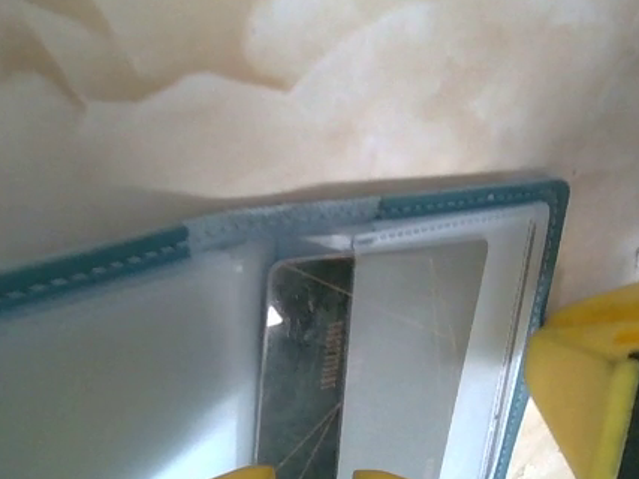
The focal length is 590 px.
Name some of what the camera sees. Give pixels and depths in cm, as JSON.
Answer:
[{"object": "dark credit card", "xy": [303, 367], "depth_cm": 11.2}]

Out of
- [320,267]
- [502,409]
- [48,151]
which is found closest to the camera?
[48,151]

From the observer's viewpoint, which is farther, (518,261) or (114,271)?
(518,261)

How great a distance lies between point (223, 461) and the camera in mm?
111

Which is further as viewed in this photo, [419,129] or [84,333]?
[419,129]

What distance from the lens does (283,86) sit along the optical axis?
4.09 inches

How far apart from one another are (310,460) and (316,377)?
0.064 feet

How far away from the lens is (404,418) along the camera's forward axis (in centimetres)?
13.2

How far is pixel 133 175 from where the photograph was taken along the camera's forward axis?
9.5cm

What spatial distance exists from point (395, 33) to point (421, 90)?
1.3cm

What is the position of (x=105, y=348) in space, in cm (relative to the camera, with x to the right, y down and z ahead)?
(-3.5, 1.8, 9.4)

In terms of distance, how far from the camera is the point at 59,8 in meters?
0.083

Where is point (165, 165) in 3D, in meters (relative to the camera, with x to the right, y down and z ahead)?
(-0.025, -0.012, 0.097)

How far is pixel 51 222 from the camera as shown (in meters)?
0.091

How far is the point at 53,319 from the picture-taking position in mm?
90

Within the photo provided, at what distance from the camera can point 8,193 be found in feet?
0.284

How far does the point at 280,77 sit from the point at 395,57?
2.4 cm

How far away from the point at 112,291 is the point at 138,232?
0.011m
